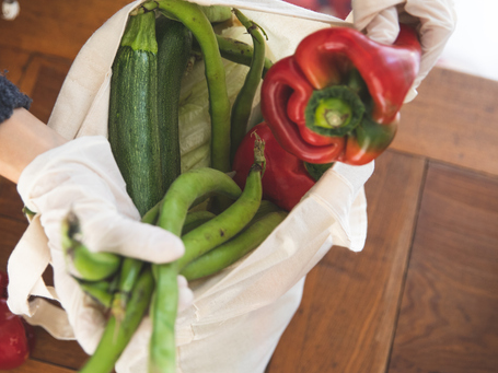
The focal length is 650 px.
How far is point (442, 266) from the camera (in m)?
0.670
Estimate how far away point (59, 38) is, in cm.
71.9
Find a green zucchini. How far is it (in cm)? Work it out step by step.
Location: (136, 113)
Edges: (134, 14), (142, 213)
Apparent span = sqrt((142 - 134)^2 + (213 - 14)^2) = 199 px
Physical span: about 16.4 cm
Distance = focal length * physical span / apparent span = 650 * 16.4 / 199 = 53.6 cm
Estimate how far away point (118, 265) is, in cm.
44.9
